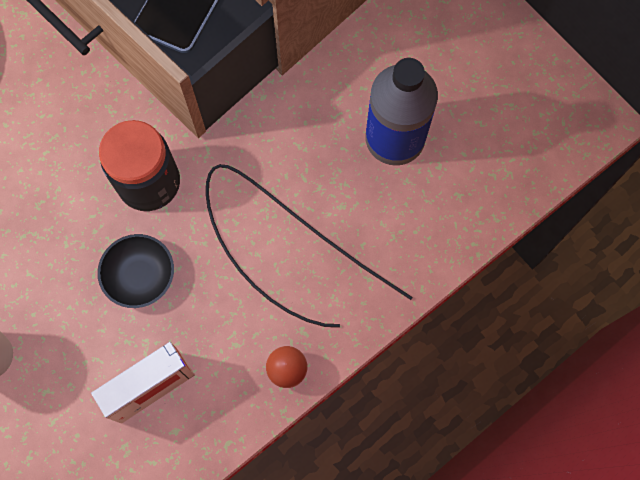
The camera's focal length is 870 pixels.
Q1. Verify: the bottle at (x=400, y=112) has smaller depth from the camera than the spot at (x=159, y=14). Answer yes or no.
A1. yes

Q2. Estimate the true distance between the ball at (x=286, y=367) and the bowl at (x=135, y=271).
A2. That's roughly 0.202 metres.

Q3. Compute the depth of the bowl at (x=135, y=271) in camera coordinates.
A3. I'd say 0.934 metres.

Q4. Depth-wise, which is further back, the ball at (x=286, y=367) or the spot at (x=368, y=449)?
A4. The spot at (x=368, y=449), it's more distant.

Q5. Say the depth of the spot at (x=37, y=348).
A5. Looks like 0.915 metres.

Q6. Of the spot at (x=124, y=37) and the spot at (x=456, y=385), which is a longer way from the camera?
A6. The more distant is the spot at (x=456, y=385).

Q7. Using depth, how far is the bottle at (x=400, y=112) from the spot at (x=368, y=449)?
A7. Looks like 0.790 metres.

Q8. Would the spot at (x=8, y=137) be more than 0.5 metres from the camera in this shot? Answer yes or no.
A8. yes

